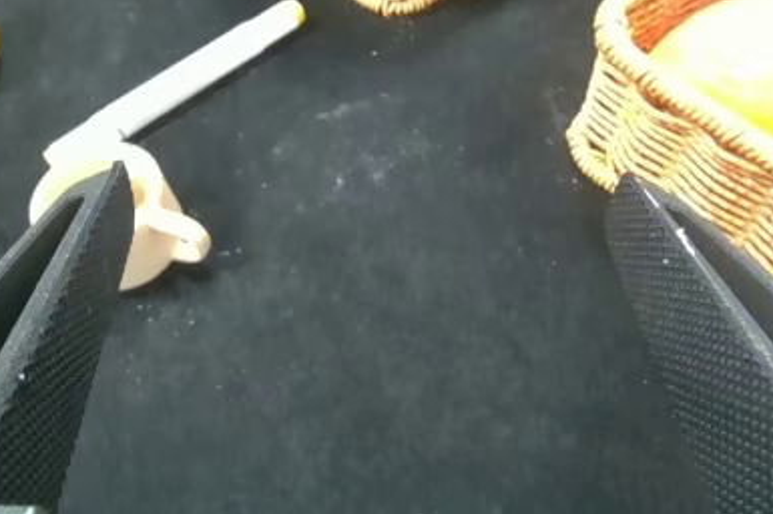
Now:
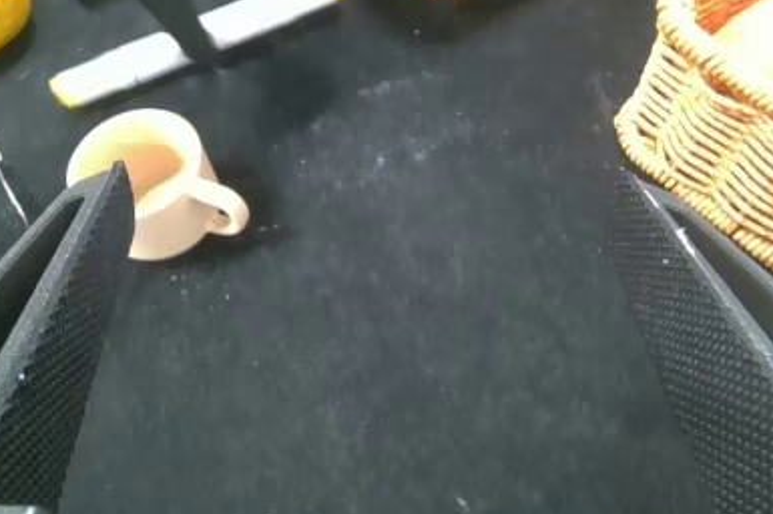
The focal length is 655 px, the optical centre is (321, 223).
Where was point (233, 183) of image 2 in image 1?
[196, 211]
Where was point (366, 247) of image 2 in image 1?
[327, 269]
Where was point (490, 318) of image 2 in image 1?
[449, 334]
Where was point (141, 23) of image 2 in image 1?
[107, 55]
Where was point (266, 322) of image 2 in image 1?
[230, 347]
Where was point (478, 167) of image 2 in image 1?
[435, 185]
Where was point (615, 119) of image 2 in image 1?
[567, 132]
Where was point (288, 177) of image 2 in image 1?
[250, 202]
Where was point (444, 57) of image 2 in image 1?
[401, 77]
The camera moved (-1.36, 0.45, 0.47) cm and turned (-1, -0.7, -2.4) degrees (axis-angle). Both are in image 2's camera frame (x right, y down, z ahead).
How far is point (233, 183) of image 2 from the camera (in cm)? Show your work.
Match in image 1: (196, 211)
Lens distortion: small
Without the rotation = (196, 211) rotated by (1, 0.7, 2.4) degrees = (205, 195)
Shift in x = 205 - 233 = -28 px
Pixels from centre = 205 - 321 = -116 px
Depth = (focal length · move right - pixels from centre · move ahead) / shift = (655 · (-1.36) - (-116) · 0.47) / (-28) = (-890.8 - (-54.52)) / (-28) = -836.28 / (-28) = 29.9 cm
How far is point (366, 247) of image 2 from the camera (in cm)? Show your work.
Match in image 1: (327, 269)
Lens distortion: small
Without the rotation = (327, 269) rotated by (1, 0.7, 2.4) degrees = (333, 258)
Shift in x = 333 - 366 = -33 px
Pixels from centre = 333 - 321 = 12 px
Depth = (focal length · move right - pixels from centre · move ahead) / shift = (655 · (-1.36) - 12 · 0.47) / (-33) = (-890.8 - 5.64) / (-33) = -896.44 / (-33) = 27.2 cm
